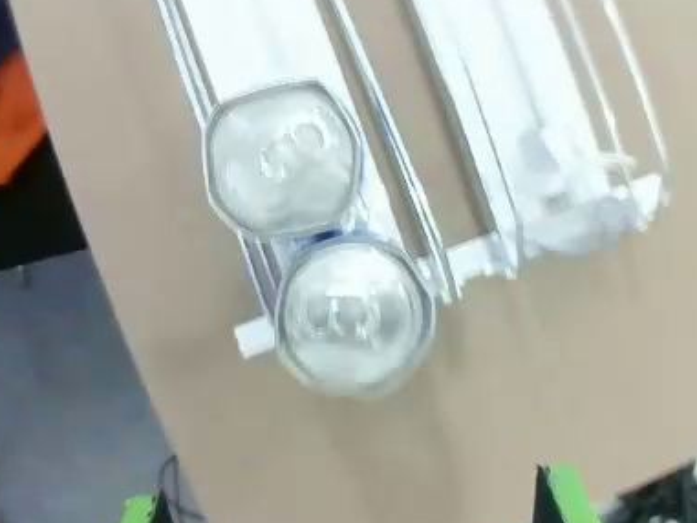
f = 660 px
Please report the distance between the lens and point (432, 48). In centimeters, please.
~33.4 centimeters.
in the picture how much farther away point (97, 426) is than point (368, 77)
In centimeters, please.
~96.3 centimeters.
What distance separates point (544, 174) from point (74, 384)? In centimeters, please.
~121.3 centimeters.
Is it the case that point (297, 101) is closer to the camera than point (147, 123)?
Yes.
